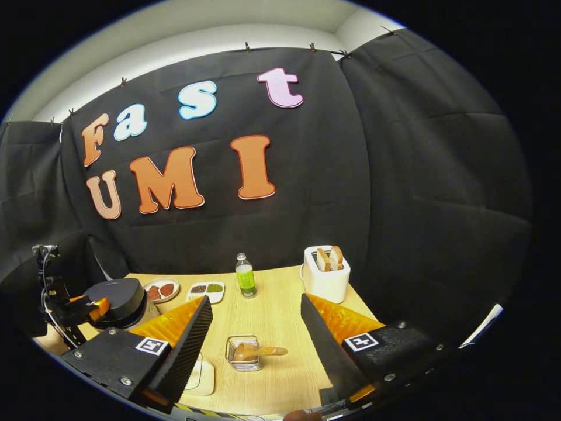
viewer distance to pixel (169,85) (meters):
0.622
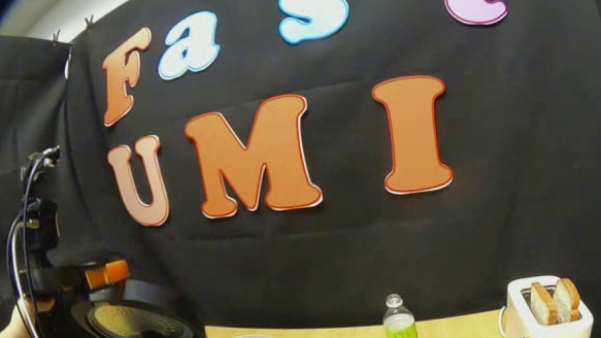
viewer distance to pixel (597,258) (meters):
0.589
